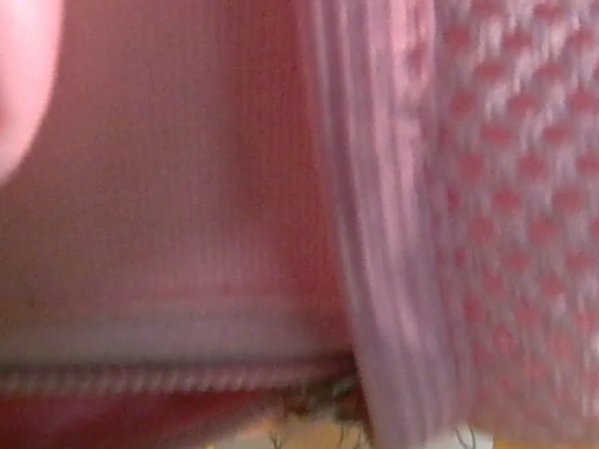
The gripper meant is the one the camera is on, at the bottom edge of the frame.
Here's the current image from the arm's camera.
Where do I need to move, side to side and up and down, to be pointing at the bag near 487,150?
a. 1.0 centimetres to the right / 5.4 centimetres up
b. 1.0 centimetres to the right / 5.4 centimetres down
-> a
